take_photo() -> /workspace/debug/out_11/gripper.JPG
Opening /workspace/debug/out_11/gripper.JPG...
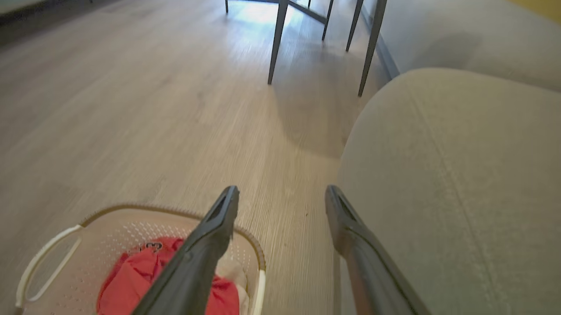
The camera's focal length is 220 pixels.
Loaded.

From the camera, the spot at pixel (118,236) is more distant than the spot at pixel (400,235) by 122 mm.
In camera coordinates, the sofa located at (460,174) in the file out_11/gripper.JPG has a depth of 203 mm.
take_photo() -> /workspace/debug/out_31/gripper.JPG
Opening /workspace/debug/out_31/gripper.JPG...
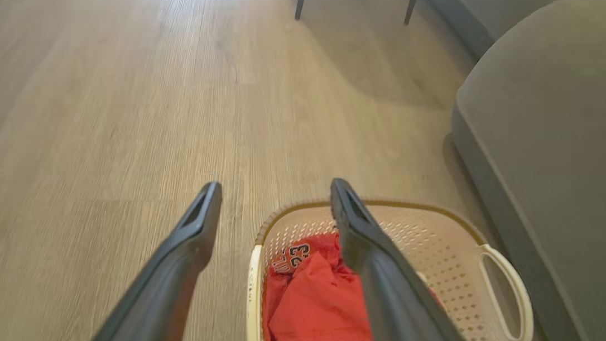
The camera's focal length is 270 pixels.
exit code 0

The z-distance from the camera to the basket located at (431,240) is 420 mm.
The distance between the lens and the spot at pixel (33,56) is 627 mm.
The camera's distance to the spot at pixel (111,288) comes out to 394 mm.
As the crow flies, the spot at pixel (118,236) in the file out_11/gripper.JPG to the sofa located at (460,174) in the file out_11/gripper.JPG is 479 mm.
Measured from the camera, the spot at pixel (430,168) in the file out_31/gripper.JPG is 631 mm away.
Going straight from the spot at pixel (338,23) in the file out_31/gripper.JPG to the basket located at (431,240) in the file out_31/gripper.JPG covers 792 mm.
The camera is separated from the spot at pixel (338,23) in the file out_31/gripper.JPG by 919 mm.
